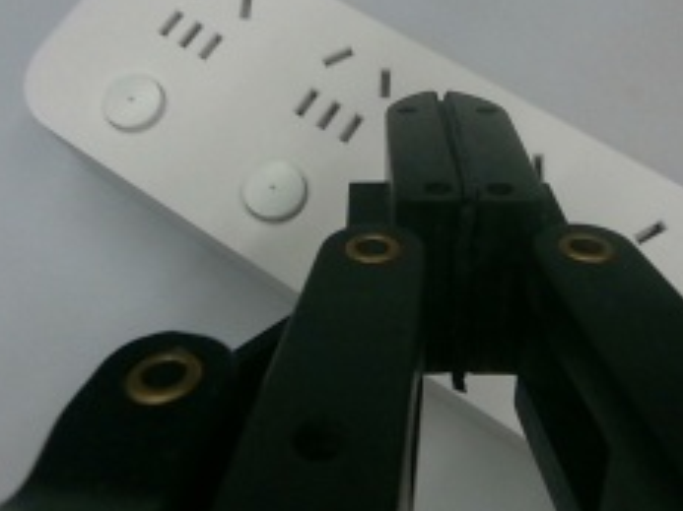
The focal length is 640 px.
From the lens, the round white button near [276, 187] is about 146 mm away.
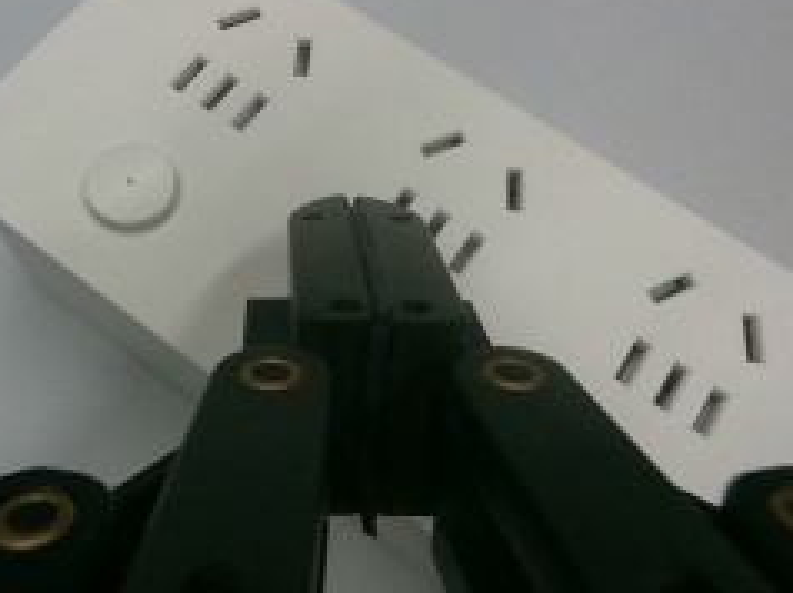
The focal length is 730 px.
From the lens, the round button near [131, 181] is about 113 mm away.
